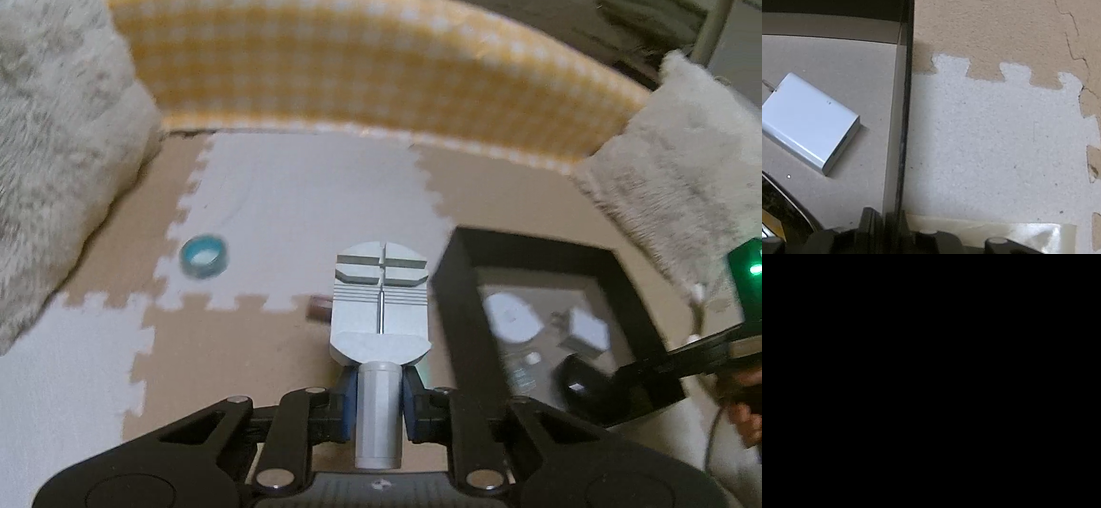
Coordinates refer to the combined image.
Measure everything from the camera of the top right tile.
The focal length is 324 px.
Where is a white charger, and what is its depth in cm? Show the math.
Position in the image: (808, 123)
Edge pixels: (782, 146), (820, 90)
Size in pixels = sqrt((820 - 782)**2 + (146 - 90)**2) = 68 px
True size ~ 3.5 cm
Distance from the camera = focal length * true size / size in pixels = 324 * 3.5 / 68 = 16.7 cm
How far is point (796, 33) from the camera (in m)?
0.197
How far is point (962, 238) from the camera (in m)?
0.169
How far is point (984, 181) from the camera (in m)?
0.181
